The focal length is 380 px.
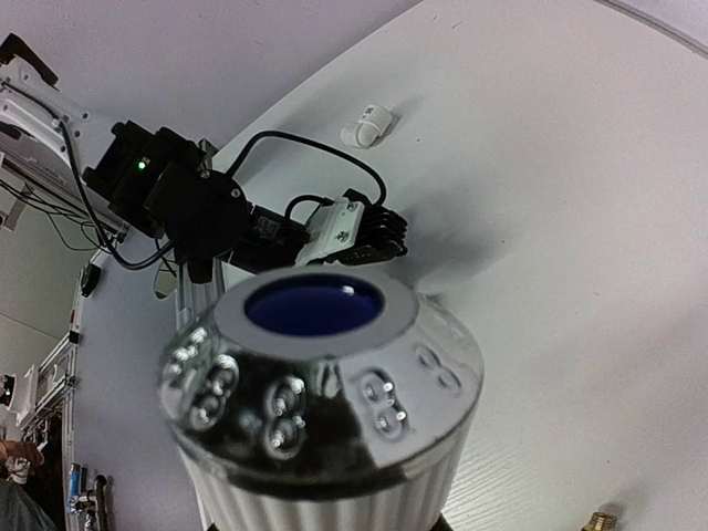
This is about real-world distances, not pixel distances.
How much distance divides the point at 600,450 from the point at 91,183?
44.8 centimetres

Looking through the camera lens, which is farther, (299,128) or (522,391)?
(299,128)

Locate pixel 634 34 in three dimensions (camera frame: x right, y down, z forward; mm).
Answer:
(378, -303, 334)

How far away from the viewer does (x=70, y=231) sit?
3.910 feet

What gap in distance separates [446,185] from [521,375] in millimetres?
215

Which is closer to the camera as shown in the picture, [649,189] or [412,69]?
[649,189]

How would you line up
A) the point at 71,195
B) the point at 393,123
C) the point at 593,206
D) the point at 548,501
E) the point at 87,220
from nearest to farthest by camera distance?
1. the point at 548,501
2. the point at 593,206
3. the point at 393,123
4. the point at 71,195
5. the point at 87,220

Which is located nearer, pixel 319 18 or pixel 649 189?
pixel 649 189

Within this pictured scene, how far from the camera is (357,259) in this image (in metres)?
0.273

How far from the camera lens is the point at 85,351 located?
0.709 meters

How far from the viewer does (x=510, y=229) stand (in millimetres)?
335

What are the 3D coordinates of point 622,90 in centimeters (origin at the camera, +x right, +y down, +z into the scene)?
(31.2, -19.8, 32.0)

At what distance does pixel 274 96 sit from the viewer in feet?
2.336

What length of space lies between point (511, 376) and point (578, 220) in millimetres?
152

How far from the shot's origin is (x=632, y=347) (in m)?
0.233

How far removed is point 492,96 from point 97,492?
2.738 feet

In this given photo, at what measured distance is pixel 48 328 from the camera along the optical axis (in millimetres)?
1468

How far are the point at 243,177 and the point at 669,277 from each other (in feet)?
2.030

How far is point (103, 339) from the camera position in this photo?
0.675 metres

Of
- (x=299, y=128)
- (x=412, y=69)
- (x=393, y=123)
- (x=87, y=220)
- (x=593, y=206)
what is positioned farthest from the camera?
(x=87, y=220)

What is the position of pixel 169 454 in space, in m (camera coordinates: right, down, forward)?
(-0.239, 0.255, 0.437)

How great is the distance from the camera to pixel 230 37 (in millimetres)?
595

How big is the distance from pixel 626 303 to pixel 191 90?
75.5 cm
